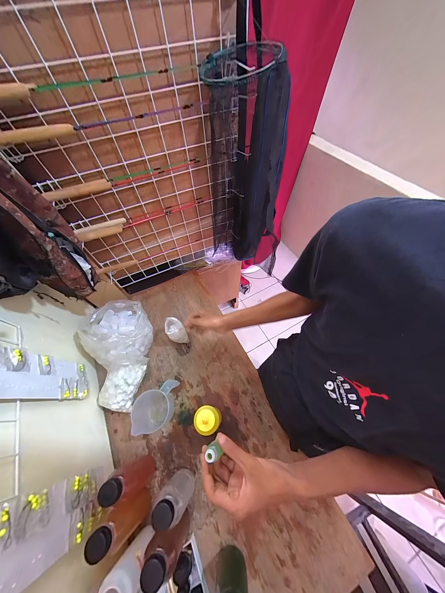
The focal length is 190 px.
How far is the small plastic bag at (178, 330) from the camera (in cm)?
68.2
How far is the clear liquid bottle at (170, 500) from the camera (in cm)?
43.8
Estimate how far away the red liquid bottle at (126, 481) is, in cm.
45.7
